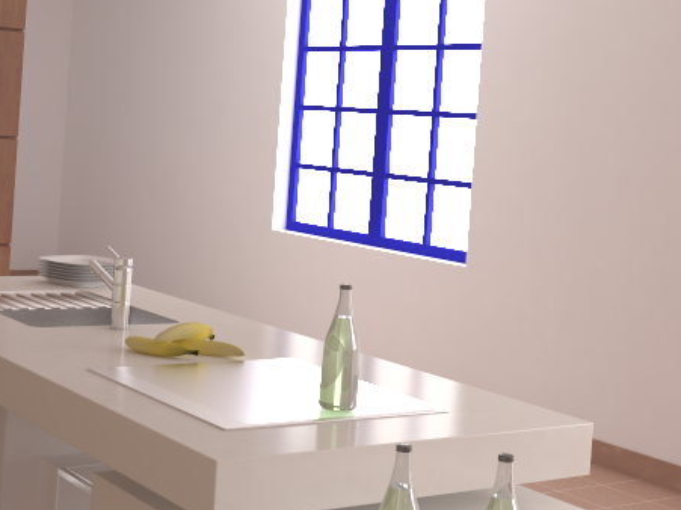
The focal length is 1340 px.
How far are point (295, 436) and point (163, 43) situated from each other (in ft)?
22.5

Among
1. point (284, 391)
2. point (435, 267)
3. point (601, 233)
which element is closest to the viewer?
point (284, 391)

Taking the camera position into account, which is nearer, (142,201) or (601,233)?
(601,233)

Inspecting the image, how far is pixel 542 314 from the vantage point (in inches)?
233

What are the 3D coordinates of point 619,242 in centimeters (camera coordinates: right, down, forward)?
(116, -5, 554)

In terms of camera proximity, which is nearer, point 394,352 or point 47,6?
point 394,352

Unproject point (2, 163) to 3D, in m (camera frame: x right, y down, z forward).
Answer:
(-1.25, -0.34, 4.97)

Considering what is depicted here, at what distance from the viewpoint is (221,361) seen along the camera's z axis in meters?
2.93

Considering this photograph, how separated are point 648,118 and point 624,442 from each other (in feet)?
4.36

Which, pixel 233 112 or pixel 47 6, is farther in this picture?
pixel 47 6

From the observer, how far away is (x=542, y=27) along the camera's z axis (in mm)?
5905

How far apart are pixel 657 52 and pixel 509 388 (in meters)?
1.68

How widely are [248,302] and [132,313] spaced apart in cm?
427

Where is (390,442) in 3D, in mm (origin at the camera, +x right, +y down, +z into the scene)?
(84, 315, 2286)

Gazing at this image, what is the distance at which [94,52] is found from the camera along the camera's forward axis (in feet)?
31.9

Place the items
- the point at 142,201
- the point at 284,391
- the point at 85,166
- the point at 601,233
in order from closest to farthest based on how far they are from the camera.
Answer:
the point at 284,391
the point at 601,233
the point at 142,201
the point at 85,166

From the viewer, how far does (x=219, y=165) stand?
822cm

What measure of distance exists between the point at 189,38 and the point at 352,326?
249 inches

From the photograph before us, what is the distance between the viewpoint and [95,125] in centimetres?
967

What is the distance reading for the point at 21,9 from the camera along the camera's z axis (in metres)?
4.93

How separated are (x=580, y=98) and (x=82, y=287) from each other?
2.61 metres

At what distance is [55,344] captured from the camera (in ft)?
9.82

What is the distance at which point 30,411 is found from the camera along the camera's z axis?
2.68m
